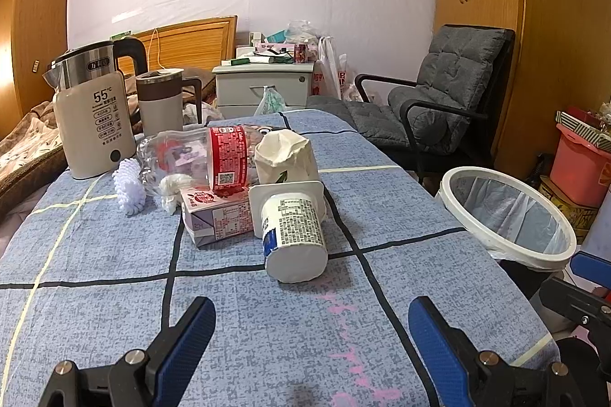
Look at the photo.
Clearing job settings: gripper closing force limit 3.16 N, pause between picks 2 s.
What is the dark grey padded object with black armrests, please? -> It is a cushioned armchair.
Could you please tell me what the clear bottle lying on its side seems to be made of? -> It seems to be made of clear plastic.
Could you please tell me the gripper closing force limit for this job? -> 3.16 N
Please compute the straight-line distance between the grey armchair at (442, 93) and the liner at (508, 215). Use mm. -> 516 mm
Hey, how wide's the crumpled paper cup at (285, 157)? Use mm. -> 52 mm
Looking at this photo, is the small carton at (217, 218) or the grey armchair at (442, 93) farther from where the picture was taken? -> the grey armchair
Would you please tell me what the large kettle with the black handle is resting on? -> The kettle is on the table covered with a blue cloth.
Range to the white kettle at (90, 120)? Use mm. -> 312 mm
